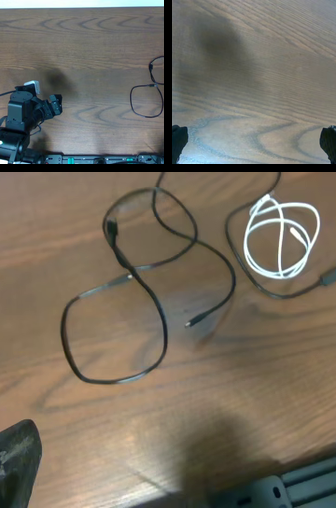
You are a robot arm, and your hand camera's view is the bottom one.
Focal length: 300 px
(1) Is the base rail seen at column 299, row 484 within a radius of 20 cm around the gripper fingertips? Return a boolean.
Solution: false
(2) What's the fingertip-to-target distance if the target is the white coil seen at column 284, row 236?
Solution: 41.5 cm in a straight line.
